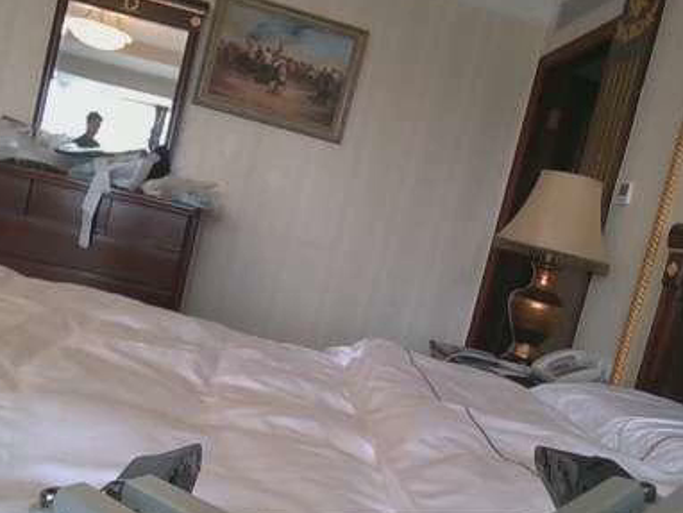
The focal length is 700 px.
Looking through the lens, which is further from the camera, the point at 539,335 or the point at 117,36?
the point at 117,36

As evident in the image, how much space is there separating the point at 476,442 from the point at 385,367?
20.07 inches

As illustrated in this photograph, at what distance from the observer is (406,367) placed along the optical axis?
1556 millimetres

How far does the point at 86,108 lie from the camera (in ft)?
11.862

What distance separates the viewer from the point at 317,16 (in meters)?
3.783

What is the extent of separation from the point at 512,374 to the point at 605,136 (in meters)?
1.231

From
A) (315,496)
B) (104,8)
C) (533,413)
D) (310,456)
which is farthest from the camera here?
(104,8)

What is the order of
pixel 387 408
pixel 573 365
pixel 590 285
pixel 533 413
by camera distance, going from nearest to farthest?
pixel 387 408 → pixel 533 413 → pixel 573 365 → pixel 590 285

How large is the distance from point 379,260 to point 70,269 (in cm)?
162.2

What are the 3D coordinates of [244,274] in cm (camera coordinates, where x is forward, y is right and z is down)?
(382.3, -53.1, 10.2)

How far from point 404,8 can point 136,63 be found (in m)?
1.449

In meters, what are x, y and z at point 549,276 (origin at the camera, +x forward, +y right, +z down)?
(2.645, 0.784, 0.077)

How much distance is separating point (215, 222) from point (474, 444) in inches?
115.93

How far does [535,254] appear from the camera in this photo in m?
2.621

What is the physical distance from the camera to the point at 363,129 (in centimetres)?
386.2

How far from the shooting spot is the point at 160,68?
11.995 ft

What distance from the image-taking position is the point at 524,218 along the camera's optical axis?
2629 millimetres

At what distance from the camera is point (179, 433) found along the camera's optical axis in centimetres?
90.0

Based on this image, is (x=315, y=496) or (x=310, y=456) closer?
(x=315, y=496)

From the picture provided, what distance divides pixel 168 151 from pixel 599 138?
6.919ft

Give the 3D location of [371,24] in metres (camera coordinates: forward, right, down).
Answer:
(3.832, 0.158, -1.243)

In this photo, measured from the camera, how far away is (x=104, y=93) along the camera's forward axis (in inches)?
142.72

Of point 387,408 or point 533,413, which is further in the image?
point 533,413
